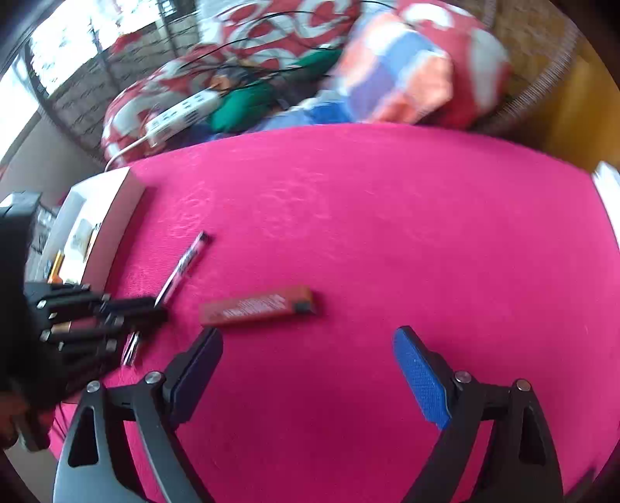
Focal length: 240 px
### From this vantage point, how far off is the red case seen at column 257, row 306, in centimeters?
around 14.8 cm

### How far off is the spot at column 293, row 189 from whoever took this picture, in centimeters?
around 19.2 cm

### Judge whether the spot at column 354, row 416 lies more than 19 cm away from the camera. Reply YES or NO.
NO

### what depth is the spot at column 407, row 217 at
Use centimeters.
around 16.1 cm

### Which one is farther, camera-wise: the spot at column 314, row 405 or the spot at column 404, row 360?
the spot at column 314, row 405

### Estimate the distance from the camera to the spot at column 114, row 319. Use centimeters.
around 12.8 cm

